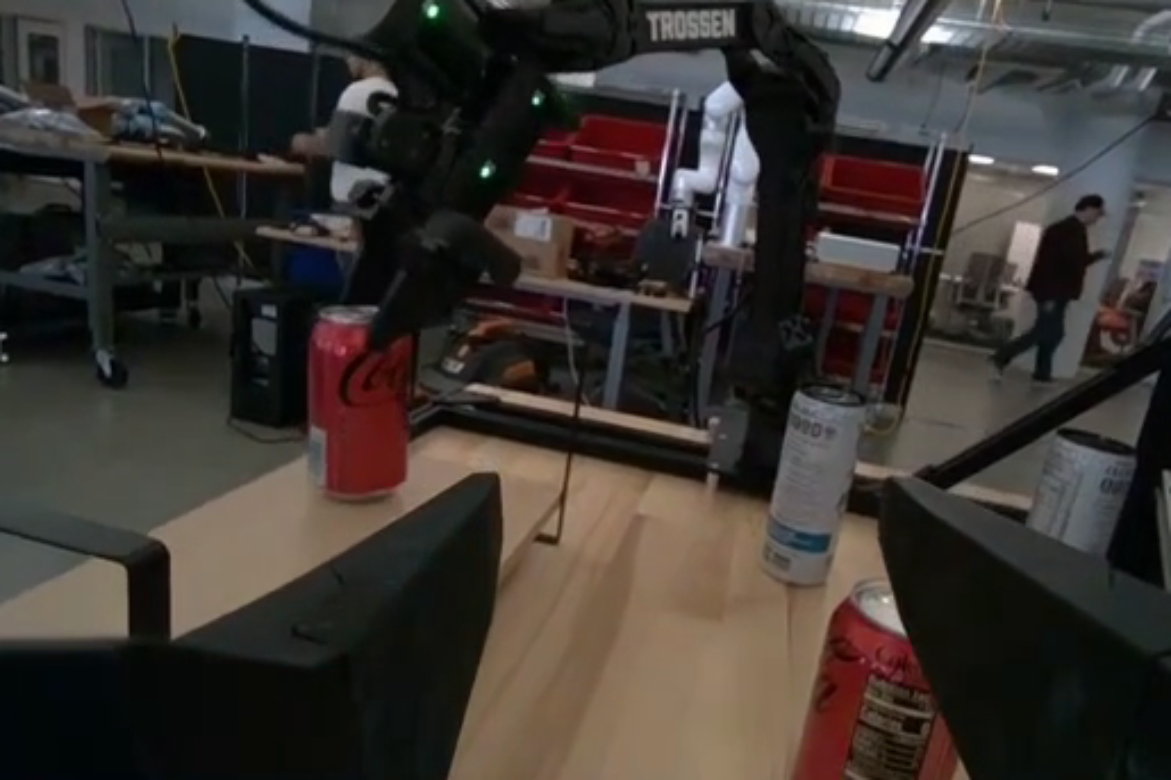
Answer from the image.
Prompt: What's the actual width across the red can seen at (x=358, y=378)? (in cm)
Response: Somewhere near 6.2 cm.

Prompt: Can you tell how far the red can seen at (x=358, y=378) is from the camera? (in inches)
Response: 19.1 in from the camera.

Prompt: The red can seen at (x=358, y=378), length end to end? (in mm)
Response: Looks like 133 mm.

